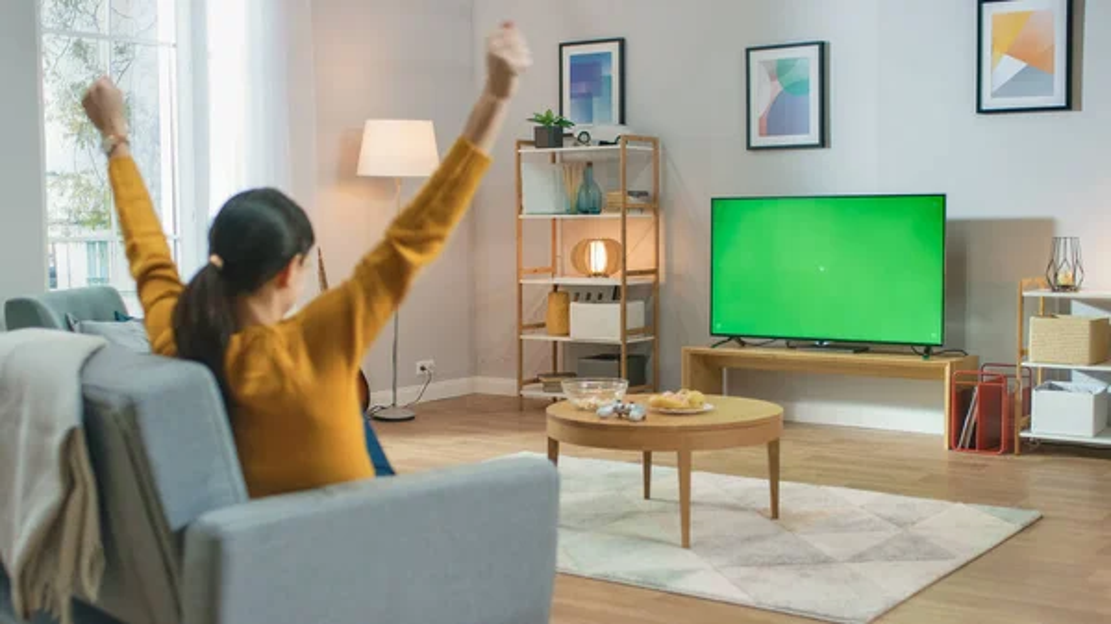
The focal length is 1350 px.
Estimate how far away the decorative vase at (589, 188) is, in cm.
707.0
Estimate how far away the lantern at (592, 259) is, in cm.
717.2
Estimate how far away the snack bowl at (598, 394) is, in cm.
452.0
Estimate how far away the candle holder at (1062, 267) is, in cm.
592.6
